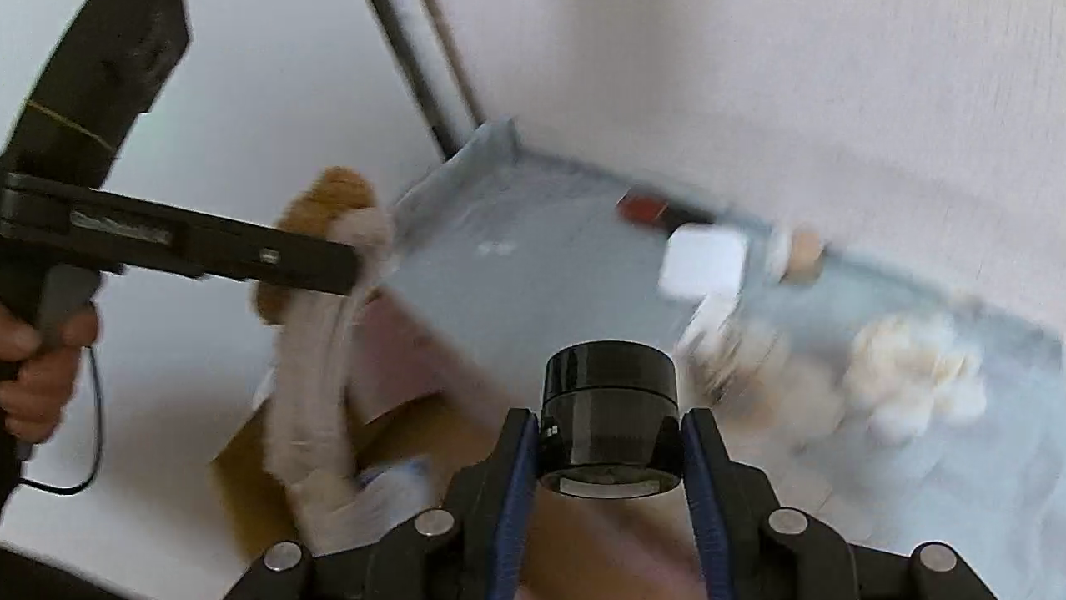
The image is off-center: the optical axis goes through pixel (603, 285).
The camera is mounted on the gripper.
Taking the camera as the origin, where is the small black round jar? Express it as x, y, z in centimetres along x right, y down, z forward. (0.1, 2.1, 11.0)
